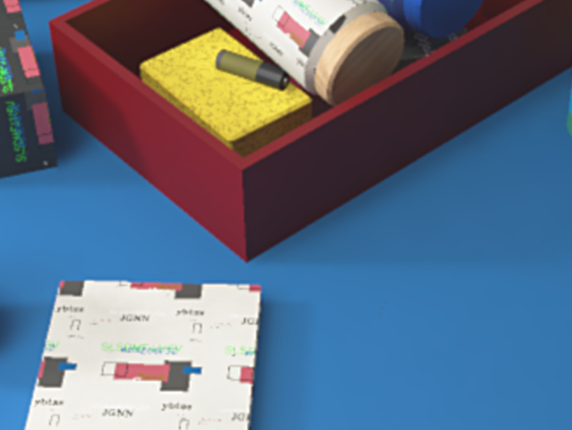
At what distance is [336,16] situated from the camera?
0.87 m

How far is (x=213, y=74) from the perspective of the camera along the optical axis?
0.95 meters

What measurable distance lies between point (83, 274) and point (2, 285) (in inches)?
1.92

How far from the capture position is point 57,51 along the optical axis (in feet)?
3.11

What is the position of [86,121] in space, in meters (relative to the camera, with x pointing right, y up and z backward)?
(-0.134, 0.063, -0.964)

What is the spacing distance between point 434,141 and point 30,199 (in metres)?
0.27

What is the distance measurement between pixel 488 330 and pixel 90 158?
0.29 meters

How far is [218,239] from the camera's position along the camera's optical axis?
890 mm

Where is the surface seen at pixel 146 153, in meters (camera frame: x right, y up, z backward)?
(-0.089, 0.039, -0.914)

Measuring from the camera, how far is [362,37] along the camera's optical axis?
0.87 metres

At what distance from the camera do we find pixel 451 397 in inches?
31.25

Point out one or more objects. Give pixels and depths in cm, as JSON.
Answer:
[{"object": "book", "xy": [139, 416], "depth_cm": 77.1}, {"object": "battery", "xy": [251, 69], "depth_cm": 92.9}]

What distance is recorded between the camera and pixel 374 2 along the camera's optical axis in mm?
888

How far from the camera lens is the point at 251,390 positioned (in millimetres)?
799
